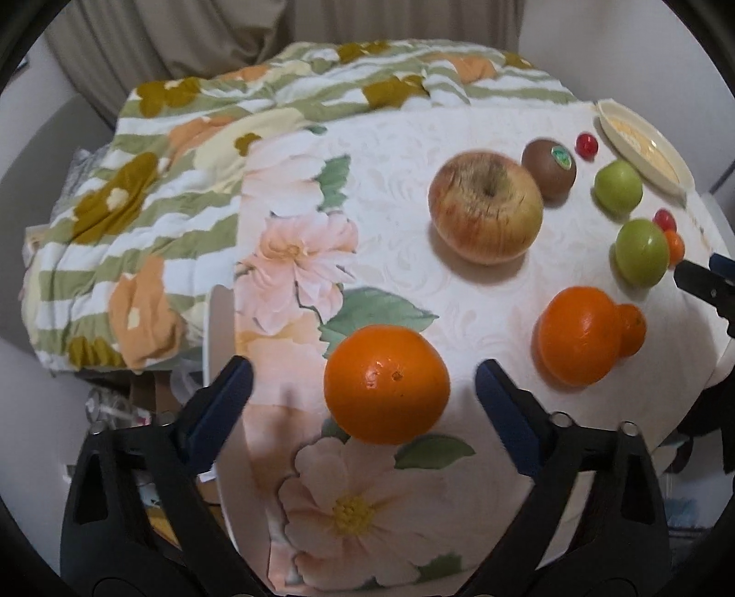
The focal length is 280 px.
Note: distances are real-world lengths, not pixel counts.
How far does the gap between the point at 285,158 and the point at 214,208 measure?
1.140 feet

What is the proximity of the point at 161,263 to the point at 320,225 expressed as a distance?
0.43m

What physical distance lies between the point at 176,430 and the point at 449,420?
13.2 cm

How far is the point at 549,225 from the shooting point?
0.19 metres

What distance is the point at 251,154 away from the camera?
262 mm

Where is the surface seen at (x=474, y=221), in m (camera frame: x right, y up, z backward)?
(0.057, 0.031, -0.139)

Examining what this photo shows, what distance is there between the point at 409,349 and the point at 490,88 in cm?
89.8

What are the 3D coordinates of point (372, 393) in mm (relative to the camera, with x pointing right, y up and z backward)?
(3, -45, -107)

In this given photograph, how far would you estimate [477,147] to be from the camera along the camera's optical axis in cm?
23.9

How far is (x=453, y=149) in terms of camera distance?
0.24 metres

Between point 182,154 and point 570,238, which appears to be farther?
point 182,154

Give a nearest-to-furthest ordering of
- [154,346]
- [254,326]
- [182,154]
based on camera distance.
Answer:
[254,326]
[154,346]
[182,154]

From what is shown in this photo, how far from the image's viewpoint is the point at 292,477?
12.8 cm

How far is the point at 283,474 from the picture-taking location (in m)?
0.13

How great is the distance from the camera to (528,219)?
0.439ft

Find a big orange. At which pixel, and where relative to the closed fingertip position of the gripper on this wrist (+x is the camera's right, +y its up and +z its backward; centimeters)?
[387, 383], offset (0.9, -0.6, 2.3)

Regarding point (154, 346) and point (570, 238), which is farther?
point (154, 346)

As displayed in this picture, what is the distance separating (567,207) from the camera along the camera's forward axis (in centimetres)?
19.8
